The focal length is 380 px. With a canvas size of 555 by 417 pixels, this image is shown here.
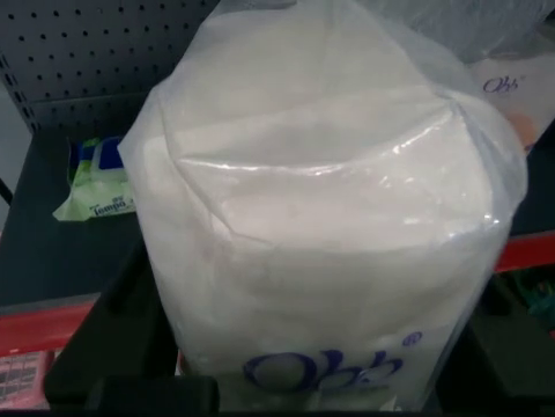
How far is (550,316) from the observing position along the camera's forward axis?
84.3 cm

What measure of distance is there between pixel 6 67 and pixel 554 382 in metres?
0.615

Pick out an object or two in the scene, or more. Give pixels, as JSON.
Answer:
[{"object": "held toilet roll pack", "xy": [325, 232]}]

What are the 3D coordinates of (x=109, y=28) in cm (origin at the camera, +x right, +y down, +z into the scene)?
(-21.2, -22.7, 47.4)

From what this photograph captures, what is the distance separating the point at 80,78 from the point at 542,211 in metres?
0.623

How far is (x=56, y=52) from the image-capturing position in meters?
0.481

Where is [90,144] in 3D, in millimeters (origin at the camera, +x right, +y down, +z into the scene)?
(-228, -78, 457)

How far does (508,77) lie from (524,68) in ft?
0.056

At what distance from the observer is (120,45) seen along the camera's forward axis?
0.491 metres

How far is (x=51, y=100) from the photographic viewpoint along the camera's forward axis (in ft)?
1.723

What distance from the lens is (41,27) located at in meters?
0.457

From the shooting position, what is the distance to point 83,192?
402 mm

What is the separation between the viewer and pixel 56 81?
1.661 feet

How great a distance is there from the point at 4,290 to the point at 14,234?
0.076 metres

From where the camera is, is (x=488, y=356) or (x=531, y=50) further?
(x=531, y=50)

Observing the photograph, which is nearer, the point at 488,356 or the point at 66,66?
the point at 488,356

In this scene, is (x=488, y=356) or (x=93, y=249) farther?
(x=93, y=249)

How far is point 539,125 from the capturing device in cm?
49.1
